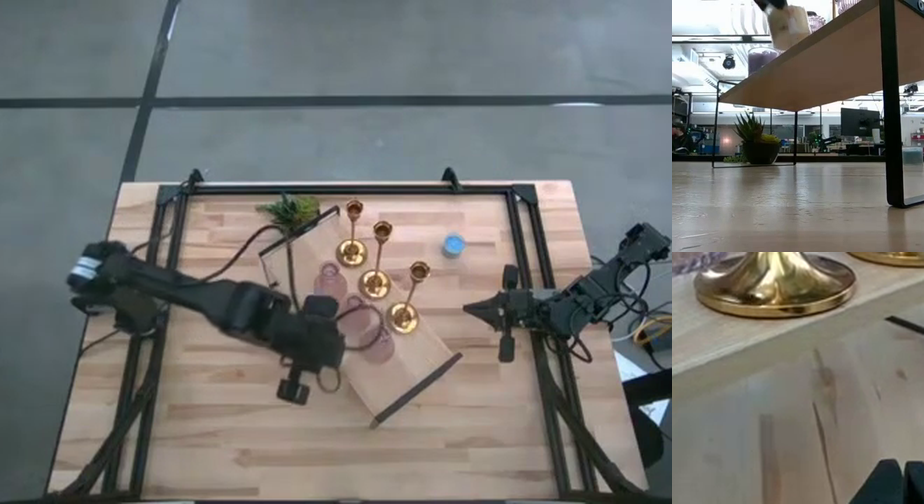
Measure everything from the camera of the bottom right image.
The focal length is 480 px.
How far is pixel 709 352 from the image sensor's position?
0.540 ft

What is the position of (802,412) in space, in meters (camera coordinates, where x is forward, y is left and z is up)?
(0.398, -0.005, -0.028)

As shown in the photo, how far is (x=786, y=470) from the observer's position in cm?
33.5

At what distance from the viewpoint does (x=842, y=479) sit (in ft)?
1.06

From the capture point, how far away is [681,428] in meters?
0.38

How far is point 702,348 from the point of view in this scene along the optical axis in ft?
0.55

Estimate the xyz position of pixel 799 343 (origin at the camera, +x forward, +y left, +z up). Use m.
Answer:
(0.183, -0.001, 0.013)

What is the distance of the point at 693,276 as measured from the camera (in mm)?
228

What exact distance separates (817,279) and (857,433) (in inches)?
7.57

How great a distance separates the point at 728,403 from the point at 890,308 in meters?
0.23

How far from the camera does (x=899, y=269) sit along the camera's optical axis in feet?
0.77

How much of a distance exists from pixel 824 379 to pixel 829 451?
0.10 meters

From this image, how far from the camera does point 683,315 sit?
0.19 meters

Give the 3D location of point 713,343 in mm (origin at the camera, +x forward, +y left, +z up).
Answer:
(170, 28, 11)

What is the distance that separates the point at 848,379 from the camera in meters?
0.44
